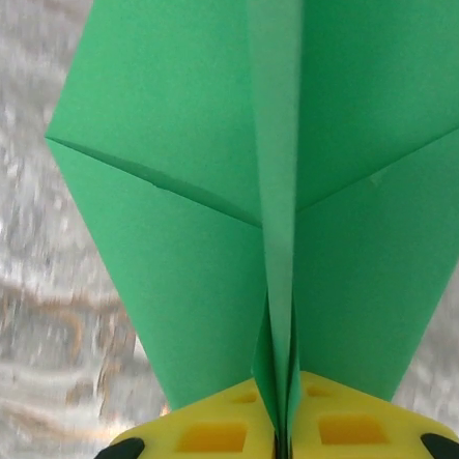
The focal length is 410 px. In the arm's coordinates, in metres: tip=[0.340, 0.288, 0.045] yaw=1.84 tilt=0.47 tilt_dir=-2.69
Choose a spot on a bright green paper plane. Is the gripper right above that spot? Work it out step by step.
Bright green paper plane: pixel (359, 198)
Where the gripper would land: (289, 358)
Error right in the picture ≈ 0.020 m
Error up in the picture ≈ 0.045 m
Picture right, in the arm's axes = (cos(yaw), sin(yaw)) = (cos(1.84), sin(1.84)) = (-0.266, 0.964)
Picture up, in the arm's axes = (-sin(yaw), cos(yaw)) = (-0.964, -0.266)
Move = error right · picture right + error up · picture up = 0.020 · (-0.266, 0.964) + 0.045 · (-0.964, -0.266) = (-0.049, 0.007) m
Goal = tip + move = (0.340, 0.288) + (-0.049, 0.007) = (0.291, 0.295) m
Distance to move = √((-0.049)² + 0.007²) = 0.049 m
Lined up (within 0.02 m)? 0.049 ≥ 0.02, so no
